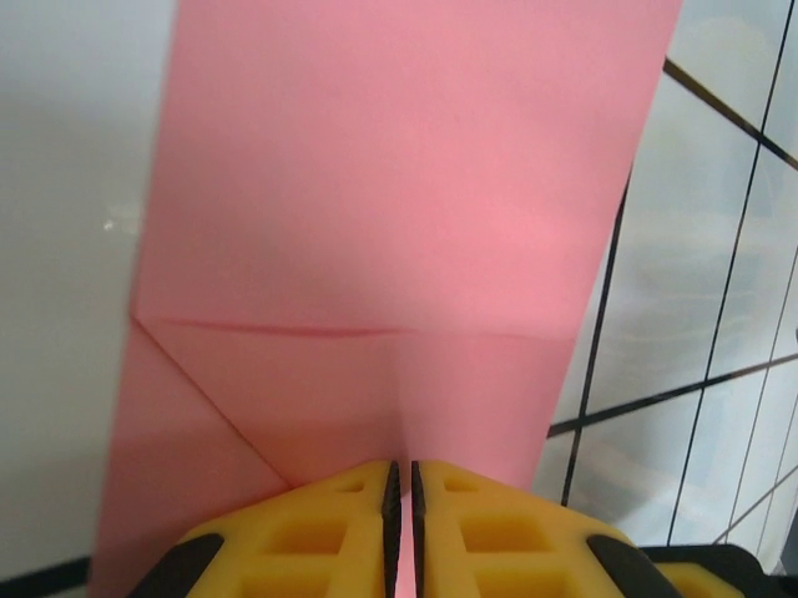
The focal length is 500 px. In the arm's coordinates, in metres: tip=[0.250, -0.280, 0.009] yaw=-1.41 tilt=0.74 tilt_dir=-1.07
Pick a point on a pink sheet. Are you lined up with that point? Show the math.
Pink sheet: at (389, 180)
Where the gripper would land if lowered straight down: (398, 477)
Gap right in the picture ≈ -0.002 m
Gap up in the picture ≈ 0.056 m
Picture right, in the arm's axes = (cos(yaw), sin(yaw)) = (cos(-1.41), sin(-1.41)) = (0.160, -0.987)
Picture up, in the arm's axes = (-sin(yaw), cos(yaw)) = (0.987, 0.160)
Move = gap right * picture right + gap up * picture up = -0.002 * (0.160, -0.987) + 0.056 * (0.987, 0.160) = (0.055, 0.011) m
Goal = tip + move = (0.250, -0.280) + (0.055, 0.011) = (0.305, -0.269) m
Distance to move = sqrt(0.055^2 + 0.011^2) = 0.056 m
Lined up (within 0.02 m)? 0.056 >= 0.02, so no
